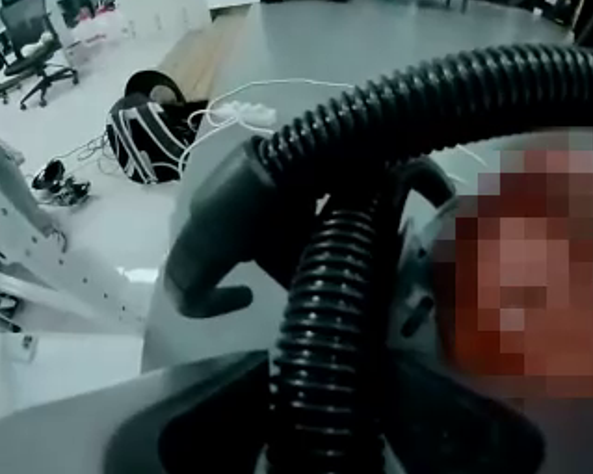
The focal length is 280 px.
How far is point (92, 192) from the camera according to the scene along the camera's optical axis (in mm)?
1190

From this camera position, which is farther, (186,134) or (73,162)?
(73,162)

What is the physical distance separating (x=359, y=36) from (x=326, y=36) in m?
0.203

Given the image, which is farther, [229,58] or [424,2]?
[424,2]

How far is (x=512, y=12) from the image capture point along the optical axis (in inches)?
89.49

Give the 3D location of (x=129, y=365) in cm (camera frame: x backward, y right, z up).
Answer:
(-58.7, -39.3, -30.4)

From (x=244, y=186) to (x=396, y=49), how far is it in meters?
1.638

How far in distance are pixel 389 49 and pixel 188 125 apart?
1119 mm

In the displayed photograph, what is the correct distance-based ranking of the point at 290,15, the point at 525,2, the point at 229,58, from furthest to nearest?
the point at 525,2 → the point at 290,15 → the point at 229,58

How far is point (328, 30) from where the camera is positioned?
4.853ft

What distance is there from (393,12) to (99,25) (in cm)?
307.2

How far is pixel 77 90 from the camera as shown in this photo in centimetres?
195.5

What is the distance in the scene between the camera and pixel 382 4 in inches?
75.55

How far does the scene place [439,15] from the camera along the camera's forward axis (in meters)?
1.791

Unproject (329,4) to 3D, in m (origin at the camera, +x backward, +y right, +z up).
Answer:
(-1.909, 0.253, 1.970)

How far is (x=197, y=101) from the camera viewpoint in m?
1.210

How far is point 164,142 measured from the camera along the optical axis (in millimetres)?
986
